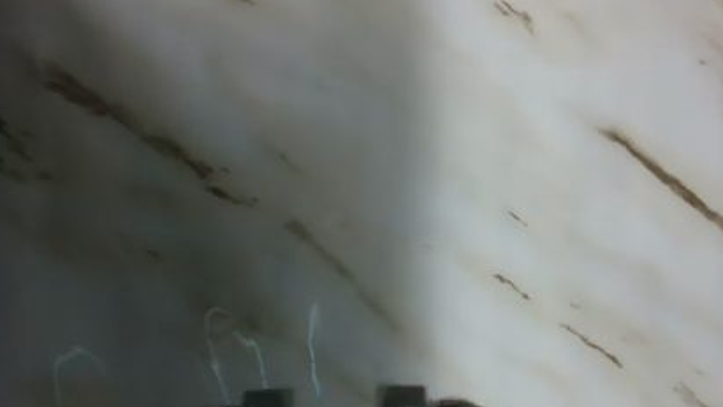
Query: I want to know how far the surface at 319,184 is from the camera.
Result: around 0.427 meters
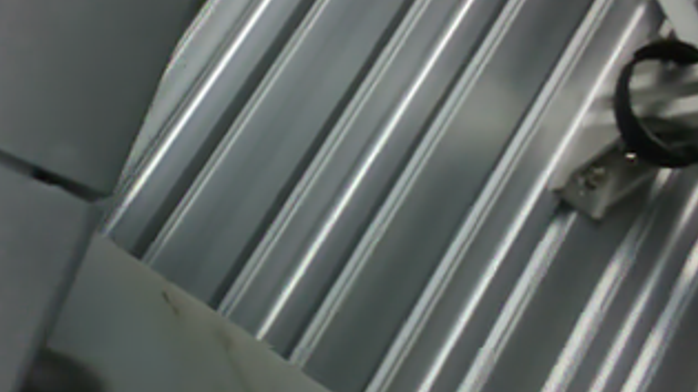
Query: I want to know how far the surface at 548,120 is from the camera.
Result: around 0.496 meters
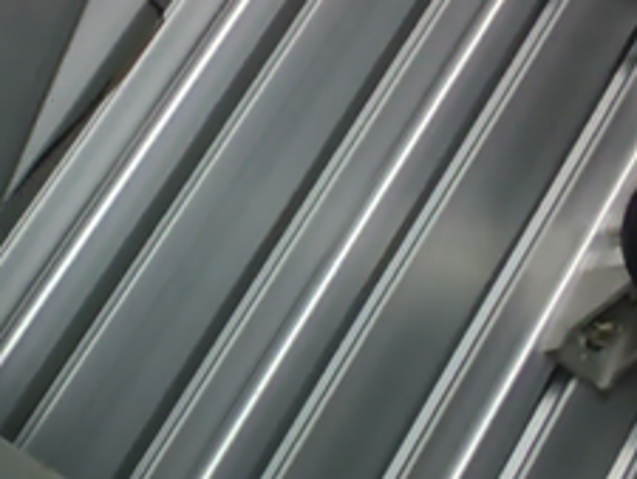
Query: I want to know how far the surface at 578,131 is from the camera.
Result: around 0.516 meters
